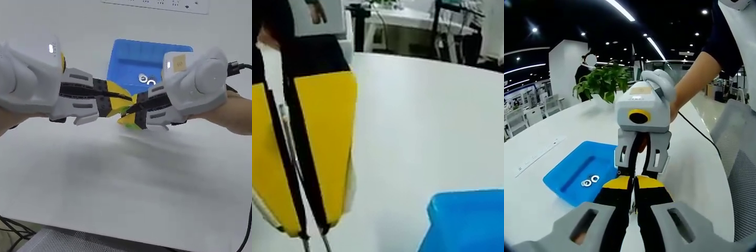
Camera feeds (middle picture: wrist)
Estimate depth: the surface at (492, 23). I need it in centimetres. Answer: about 403.2 cm
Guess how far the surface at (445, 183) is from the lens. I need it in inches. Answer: about 9.2 in
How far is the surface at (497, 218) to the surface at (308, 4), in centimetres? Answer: about 17.8 cm
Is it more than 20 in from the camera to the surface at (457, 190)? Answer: nope
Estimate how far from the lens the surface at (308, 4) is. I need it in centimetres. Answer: about 10.6 cm
